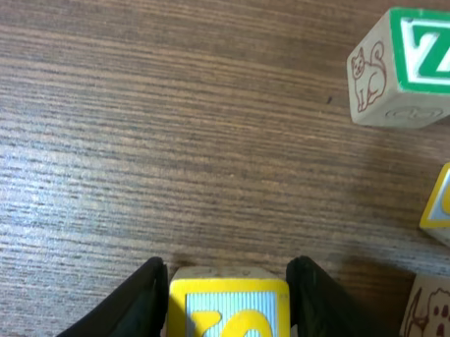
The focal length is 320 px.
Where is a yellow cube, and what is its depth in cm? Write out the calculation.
Position in the image: (228, 302)
Edges: (169, 302), (289, 302)
Size in the image = 289 − 169 = 120 px
Physical size ≈ 3.0 cm
Depth = focal length × physical size / size in the image = 320 × 3.0 / 120 = 8.0 cm
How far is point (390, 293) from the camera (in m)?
0.113
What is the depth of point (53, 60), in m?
0.123
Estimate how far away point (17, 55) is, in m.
0.122
